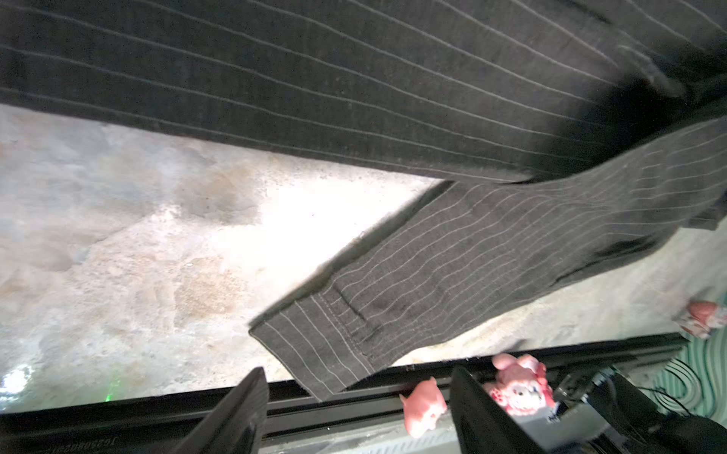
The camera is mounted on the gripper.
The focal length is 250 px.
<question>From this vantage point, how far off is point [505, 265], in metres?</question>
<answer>0.218 metres</answer>
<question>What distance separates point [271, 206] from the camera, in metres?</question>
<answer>0.136 metres</answer>
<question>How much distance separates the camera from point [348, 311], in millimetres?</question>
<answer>182 millimetres</answer>
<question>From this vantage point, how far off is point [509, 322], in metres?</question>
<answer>0.263 metres</answer>
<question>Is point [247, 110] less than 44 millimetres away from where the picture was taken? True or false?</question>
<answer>false</answer>
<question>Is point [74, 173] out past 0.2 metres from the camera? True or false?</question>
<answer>false</answer>
